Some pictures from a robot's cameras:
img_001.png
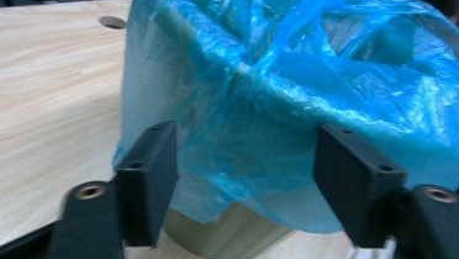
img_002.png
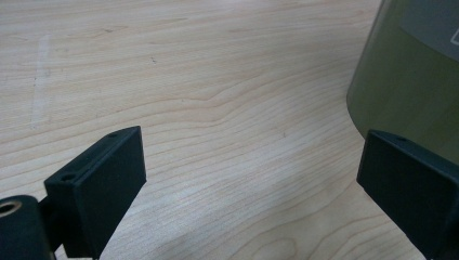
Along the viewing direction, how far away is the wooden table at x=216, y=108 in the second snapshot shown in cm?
18.2 cm

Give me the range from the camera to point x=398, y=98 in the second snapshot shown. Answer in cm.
12.3 cm

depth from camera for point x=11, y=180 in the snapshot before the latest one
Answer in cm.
23.4 cm

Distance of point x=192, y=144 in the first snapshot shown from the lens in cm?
13.5 cm

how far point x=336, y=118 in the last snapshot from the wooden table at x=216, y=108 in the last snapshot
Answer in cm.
9.2 cm

